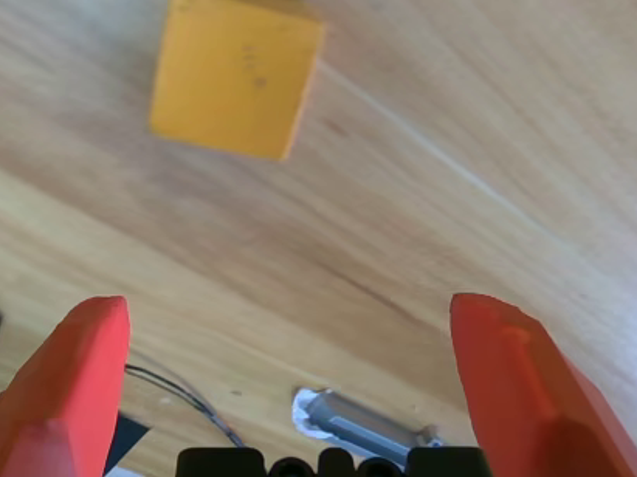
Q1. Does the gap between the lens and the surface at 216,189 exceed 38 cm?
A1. No.

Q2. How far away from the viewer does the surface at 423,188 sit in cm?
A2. It's roughly 23.5 cm from the lens.

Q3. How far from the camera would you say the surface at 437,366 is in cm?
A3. About 28.2 cm from the camera.

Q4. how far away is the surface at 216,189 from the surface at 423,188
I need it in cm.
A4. Around 7.8 cm.

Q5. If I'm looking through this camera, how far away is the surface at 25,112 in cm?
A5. 19.5 cm.

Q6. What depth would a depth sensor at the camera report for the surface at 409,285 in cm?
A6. The surface at 409,285 sits about 25.6 cm away.

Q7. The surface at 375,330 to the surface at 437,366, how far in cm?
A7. Looks like 3.9 cm.

